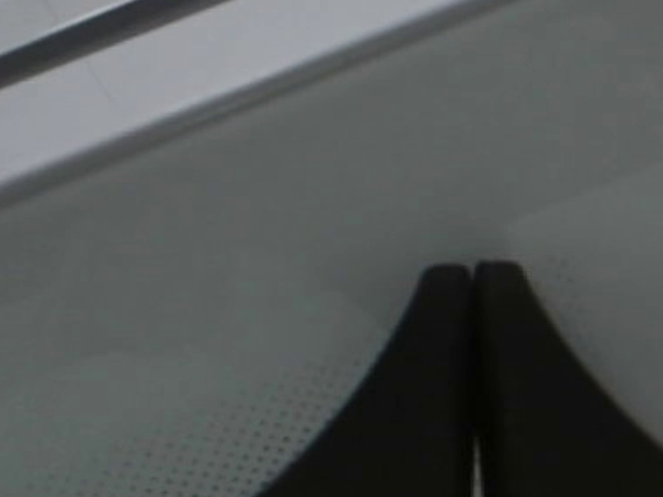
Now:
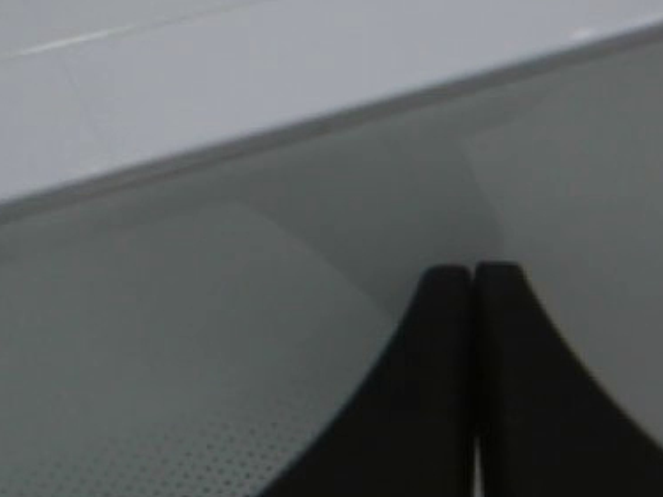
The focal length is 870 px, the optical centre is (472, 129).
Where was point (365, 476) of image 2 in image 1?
on the gripper
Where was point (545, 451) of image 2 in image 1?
on the gripper
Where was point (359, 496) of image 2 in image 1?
on the gripper
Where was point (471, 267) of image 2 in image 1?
on the gripper
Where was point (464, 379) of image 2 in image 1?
on the gripper
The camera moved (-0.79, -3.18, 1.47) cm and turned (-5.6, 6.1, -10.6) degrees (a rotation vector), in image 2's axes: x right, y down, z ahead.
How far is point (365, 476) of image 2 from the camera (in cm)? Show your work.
In image 1: it moves with the camera, so can't triangulate
Estimated depth ≈ 7.2 cm
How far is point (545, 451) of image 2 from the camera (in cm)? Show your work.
In image 1: it moves with the camera, so can't triangulate
Estimated depth ≈ 7.5 cm
